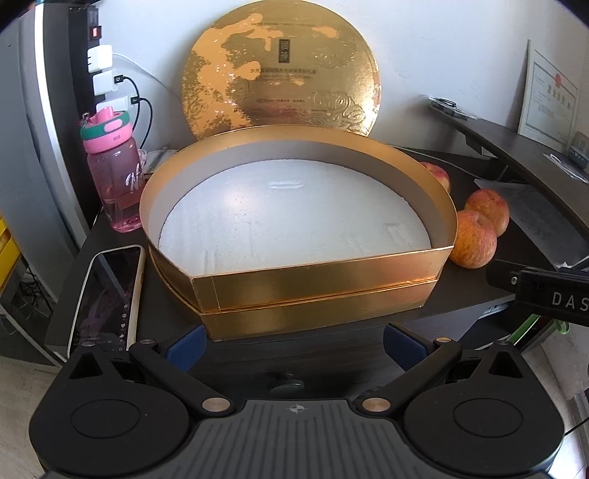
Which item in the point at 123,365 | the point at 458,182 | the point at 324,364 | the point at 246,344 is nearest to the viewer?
the point at 123,365

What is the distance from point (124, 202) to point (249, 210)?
0.174 metres

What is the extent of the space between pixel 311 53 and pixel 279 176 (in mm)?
237

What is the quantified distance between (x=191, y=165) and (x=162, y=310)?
219 mm

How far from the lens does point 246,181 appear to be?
15.76 inches

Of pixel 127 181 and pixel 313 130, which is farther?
pixel 313 130

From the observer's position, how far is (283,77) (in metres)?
0.397

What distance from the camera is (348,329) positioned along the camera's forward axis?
9.92 inches

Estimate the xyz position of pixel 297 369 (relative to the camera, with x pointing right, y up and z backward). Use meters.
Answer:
(0.000, -0.123, -0.285)

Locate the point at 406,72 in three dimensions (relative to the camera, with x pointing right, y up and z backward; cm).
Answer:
(25.0, 42.3, -48.0)

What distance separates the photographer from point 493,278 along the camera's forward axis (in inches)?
5.76

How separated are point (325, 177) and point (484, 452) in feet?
1.377

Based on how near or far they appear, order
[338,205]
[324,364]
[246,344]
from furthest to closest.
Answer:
[338,205] → [324,364] → [246,344]

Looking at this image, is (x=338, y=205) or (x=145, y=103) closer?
(x=338, y=205)

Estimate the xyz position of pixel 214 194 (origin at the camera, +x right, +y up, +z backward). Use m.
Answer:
(-0.119, 0.090, -0.373)

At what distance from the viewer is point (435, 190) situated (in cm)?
31.6

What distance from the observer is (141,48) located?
35.4cm

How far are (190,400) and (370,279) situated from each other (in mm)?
184

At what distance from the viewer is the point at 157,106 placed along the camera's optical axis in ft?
1.493

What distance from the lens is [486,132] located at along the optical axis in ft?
1.400

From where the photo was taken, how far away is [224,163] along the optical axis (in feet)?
1.360

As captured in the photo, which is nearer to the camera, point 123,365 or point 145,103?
point 123,365

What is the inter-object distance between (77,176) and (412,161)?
0.561 metres
